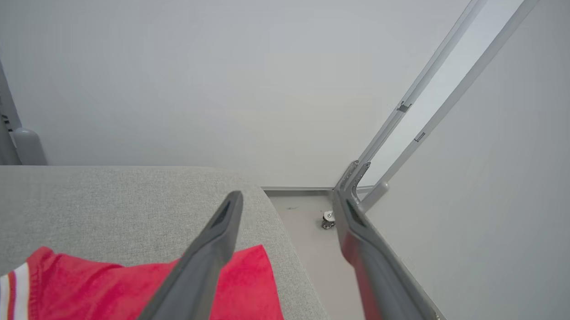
Prompt: Camera distance of the spot at pixel column 505, row 134? (Unit: centimeters)
Response: 52.2 centimetres

Prompt: I'd like the distance from the camera to the spot at pixel column 219, row 134. (Unit: centimeters)
Response: 62.5 centimetres

Prompt: What's the range from the camera to the spot at pixel column 476, row 24? (Unit: centimeters)
Response: 62.4 centimetres

Prompt: For this image, determine the depth of the spot at pixel column 420, row 260. (Unit: centimeters)
Response: 66.1 centimetres

